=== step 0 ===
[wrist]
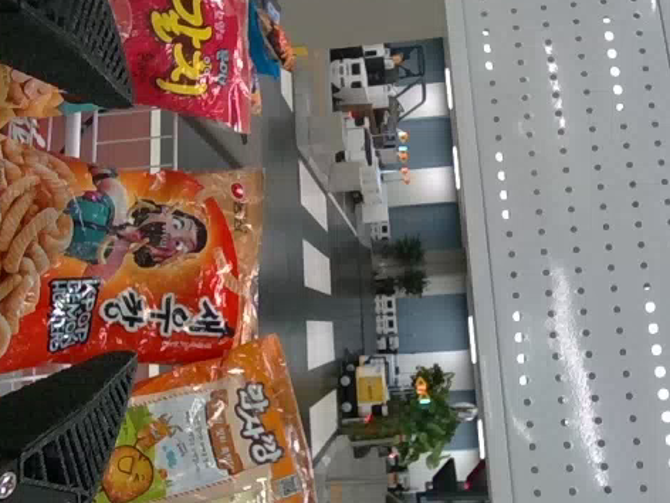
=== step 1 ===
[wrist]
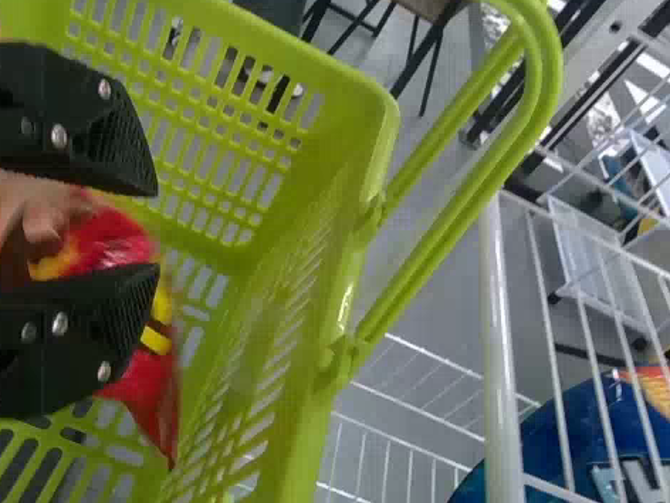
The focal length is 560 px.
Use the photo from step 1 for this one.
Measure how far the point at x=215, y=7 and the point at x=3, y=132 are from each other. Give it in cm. 24.1 centimetres
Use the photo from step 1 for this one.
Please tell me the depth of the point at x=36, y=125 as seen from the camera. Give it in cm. 12.1 centimetres
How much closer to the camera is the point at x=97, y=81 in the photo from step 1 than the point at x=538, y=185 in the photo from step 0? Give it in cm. 30.1 centimetres
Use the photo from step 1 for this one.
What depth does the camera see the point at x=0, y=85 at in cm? 11.5 centimetres
